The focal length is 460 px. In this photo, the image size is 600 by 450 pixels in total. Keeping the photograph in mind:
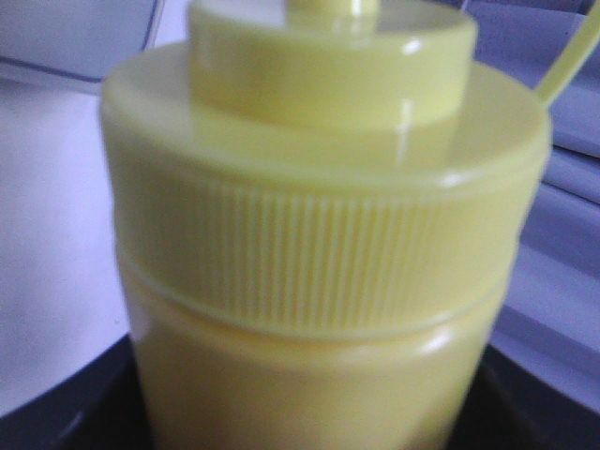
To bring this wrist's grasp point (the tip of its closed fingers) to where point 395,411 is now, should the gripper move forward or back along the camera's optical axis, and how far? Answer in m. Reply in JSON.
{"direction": "back", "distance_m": 0.051}

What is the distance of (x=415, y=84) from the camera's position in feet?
0.202

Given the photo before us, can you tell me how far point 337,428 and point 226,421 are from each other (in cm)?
1.6

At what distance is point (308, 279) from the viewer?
50 millimetres

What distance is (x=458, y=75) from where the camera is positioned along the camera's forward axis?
8.0 cm

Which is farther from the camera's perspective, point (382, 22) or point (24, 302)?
point (24, 302)

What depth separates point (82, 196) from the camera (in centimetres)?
22.0

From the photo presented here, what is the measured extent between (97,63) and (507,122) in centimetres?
13.2

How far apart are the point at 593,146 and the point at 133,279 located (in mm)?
872

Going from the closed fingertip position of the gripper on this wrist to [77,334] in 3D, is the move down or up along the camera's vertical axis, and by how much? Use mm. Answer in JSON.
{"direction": "down", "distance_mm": 33}

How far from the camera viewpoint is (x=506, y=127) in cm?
9.1

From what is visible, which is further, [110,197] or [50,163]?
[110,197]

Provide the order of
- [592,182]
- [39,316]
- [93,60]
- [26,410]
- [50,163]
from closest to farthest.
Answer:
[26,410] < [93,60] < [50,163] < [39,316] < [592,182]

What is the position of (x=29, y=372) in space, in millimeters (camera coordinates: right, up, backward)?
(-135, -80, -235)

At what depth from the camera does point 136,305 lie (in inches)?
2.56

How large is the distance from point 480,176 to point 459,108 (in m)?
0.020

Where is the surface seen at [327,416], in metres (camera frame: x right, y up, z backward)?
(0.004, -0.027, -0.061)

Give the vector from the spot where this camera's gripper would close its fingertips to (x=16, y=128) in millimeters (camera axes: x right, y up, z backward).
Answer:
(-113, 65, -66)

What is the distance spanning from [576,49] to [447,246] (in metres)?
0.103

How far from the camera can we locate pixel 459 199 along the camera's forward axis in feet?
0.180

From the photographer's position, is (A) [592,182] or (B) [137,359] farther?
(A) [592,182]

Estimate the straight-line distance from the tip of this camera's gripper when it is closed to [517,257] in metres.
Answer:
0.850

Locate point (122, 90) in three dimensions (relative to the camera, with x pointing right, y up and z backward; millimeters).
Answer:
(-23, 17, -62)

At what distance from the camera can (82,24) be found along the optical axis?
14.9 centimetres

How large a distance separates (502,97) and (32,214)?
0.189 meters

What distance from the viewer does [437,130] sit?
67 millimetres

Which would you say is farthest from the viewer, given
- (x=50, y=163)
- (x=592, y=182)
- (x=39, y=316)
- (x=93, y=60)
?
(x=592, y=182)
